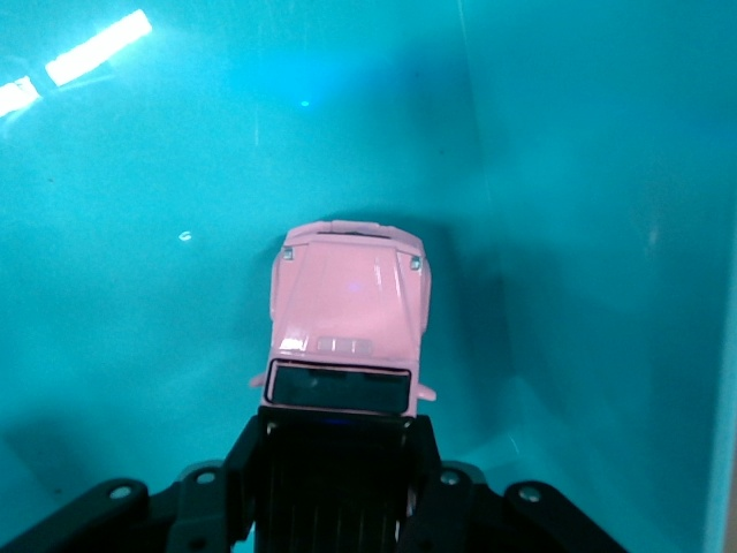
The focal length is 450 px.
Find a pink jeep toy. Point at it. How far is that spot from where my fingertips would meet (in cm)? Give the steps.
Where the fingertips would meet: pixel (341, 440), depth ≈ 16.4 cm
Pink jeep toy: pixel (349, 281), depth ≈ 13.0 cm
Forward = object depth - fingertip depth = 13.0 - 16.4 = -3.4 cm
Right of the fingertips ≈ 0.5 cm
Down from the fingertips ≈ -5.9 cm
Straight-line distance = √(forward² + right² + down²) = √((-3.4)² + 0.5² + (-5.9)²) = 6.8 cm
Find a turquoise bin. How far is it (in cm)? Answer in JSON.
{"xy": [551, 141], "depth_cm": 11.7}
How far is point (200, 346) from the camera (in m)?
0.176
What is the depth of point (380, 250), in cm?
12.9
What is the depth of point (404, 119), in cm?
14.6
